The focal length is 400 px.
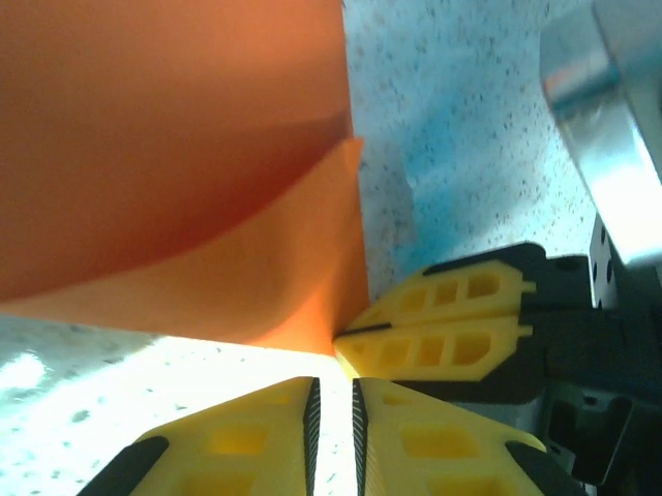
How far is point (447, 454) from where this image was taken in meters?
0.07

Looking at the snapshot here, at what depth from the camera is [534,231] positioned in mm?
203

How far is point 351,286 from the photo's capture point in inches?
5.27

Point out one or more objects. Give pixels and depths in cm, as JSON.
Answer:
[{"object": "paper", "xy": [207, 207], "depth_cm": 9.5}]

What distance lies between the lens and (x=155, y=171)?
8.6 cm

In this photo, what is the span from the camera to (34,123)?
0.07m

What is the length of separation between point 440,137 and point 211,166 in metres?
0.08

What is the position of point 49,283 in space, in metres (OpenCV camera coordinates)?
(-0.057, 0.007, 0.081)

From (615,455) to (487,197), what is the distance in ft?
0.34

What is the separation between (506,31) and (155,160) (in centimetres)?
12.6

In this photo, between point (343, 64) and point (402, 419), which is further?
point (343, 64)

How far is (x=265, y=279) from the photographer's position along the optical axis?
0.365ft

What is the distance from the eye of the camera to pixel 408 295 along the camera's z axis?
135mm

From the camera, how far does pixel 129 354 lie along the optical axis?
9.8 centimetres

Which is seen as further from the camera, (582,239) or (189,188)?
(582,239)

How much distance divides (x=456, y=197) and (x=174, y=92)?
0.11 metres

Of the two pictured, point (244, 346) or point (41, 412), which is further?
point (244, 346)

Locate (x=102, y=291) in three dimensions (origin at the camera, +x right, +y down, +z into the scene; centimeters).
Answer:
(-5.0, 1.0, 8.8)
